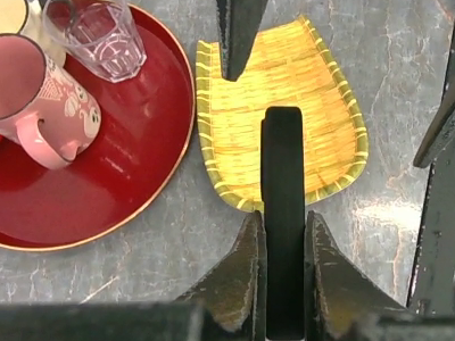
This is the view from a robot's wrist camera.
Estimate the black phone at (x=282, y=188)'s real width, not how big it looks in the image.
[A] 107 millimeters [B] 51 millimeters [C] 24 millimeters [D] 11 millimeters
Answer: D
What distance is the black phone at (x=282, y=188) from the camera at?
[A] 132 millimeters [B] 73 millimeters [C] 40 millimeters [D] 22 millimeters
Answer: A
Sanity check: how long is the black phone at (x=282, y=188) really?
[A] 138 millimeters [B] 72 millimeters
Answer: B
